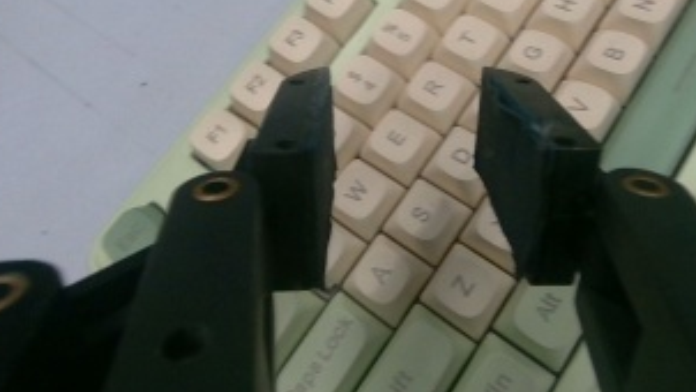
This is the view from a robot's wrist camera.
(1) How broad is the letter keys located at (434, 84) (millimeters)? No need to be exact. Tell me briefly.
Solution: Maybe 17 millimetres.
